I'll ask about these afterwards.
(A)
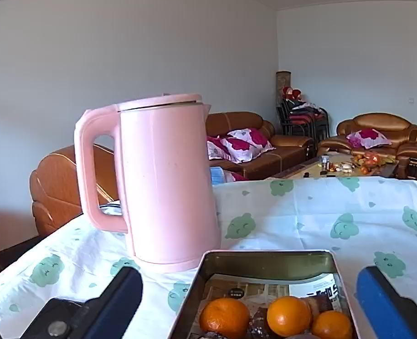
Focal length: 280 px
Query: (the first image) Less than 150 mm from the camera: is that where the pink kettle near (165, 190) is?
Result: No
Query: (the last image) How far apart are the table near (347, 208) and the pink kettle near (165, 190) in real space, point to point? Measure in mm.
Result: 315
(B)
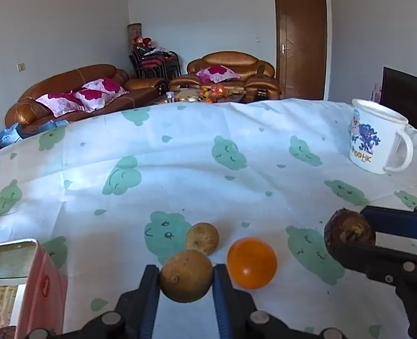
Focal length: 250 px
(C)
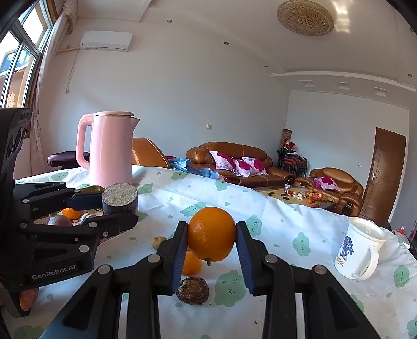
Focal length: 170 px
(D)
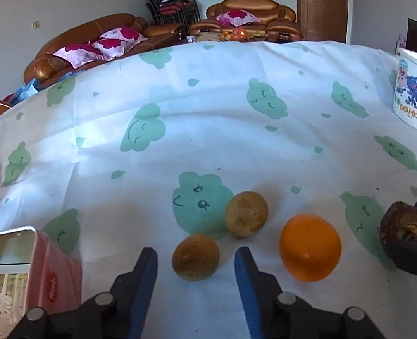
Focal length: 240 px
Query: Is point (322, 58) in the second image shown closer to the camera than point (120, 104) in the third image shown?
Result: No
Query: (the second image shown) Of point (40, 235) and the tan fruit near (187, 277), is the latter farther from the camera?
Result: No
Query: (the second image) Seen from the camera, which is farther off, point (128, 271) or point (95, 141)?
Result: point (95, 141)
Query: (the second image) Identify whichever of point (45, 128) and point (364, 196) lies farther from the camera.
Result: point (45, 128)
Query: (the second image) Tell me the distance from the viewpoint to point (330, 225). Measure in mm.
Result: 141
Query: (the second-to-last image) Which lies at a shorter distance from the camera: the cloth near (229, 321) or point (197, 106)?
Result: cloth near (229, 321)
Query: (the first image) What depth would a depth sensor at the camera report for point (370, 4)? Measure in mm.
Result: 3322
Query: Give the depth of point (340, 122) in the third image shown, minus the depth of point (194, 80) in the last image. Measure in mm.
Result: 2781
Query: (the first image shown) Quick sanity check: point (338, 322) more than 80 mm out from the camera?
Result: Yes
